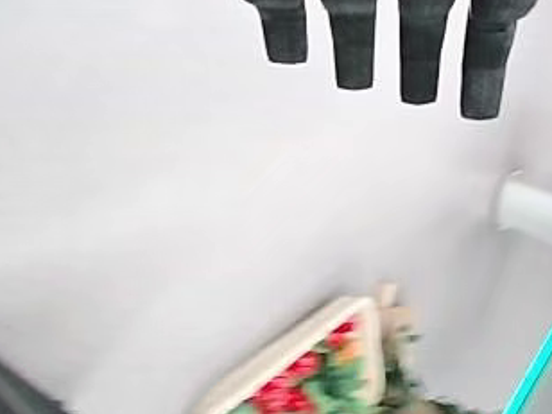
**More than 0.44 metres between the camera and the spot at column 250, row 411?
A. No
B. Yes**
B. Yes

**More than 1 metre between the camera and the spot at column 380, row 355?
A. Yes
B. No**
A. Yes

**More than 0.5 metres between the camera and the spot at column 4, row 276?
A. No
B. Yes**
B. Yes

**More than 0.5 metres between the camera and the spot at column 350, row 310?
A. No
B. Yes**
B. Yes

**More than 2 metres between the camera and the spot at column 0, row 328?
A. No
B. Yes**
A. No

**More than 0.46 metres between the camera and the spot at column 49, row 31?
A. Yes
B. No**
A. Yes

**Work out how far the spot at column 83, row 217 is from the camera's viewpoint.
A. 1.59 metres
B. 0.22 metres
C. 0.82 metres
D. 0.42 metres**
C. 0.82 metres

